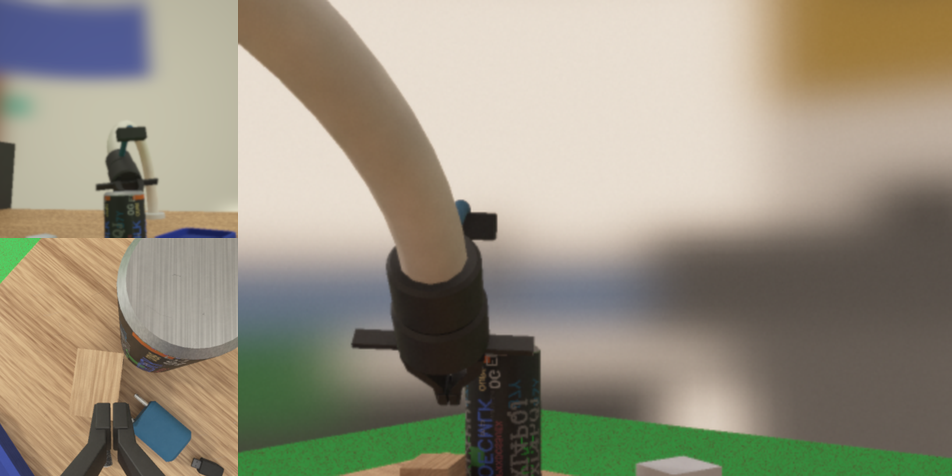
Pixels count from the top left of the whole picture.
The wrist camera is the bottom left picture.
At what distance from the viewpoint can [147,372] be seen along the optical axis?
21.0 cm

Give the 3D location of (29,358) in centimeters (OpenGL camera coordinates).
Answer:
(-8.9, -0.1, -21.5)

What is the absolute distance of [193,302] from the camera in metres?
0.092

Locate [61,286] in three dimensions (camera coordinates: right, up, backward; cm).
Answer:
(-5.8, 7.1, -22.3)

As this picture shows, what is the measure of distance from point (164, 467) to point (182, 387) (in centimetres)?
7.5

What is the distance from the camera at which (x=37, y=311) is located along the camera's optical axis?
0.220 m

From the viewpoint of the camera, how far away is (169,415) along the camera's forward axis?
188 mm

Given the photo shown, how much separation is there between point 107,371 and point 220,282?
10.8cm

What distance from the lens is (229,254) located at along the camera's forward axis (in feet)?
0.308

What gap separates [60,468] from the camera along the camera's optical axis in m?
0.201

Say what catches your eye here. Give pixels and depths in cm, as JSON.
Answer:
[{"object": "can", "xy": [190, 291], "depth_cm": 9.2}, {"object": "block", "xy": [95, 380], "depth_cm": 17.8}, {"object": "charger", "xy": [160, 430], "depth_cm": 18.3}, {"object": "plug", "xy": [208, 468], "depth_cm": 19.1}]

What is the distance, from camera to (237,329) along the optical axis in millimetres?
90

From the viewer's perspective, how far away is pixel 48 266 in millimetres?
226
